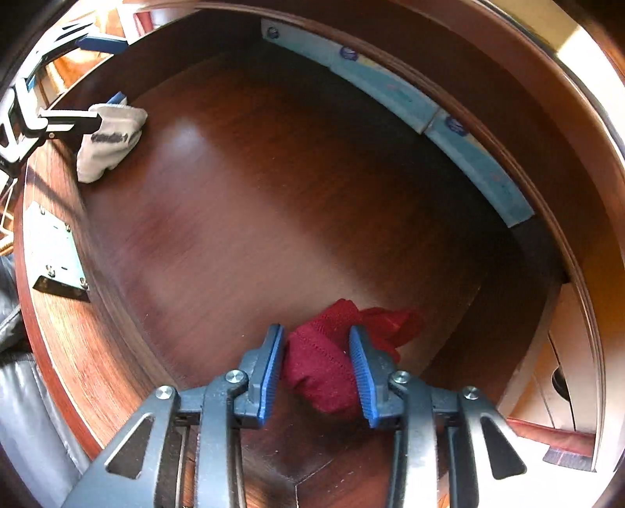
Looking at the pale blue strip @ [410, 102] and the point at [171, 295], the camera sits closer to the point at [171, 295].
The open wooden drawer @ [273, 187] lies at roughly twenty-one centimetres from the camera.
Along the optical axis, the point at [324, 249] is offset behind the point at [270, 339] by nine centimetres.
Along the camera's viewing axis, the point at [382, 303] is twenty centimetres out.
In this image, the depth of the point at [220, 367] is roughly seventeen centimetres.
In this image, the depth of the point at [184, 135] is roughly twenty-one centimetres.
The Euclidean distance from the open wooden drawer @ [273, 187] to the pale blue strip @ [410, 102] measures twenty centimetres.
The point at [472, 140] lies at roughly twenty centimetres from the camera.
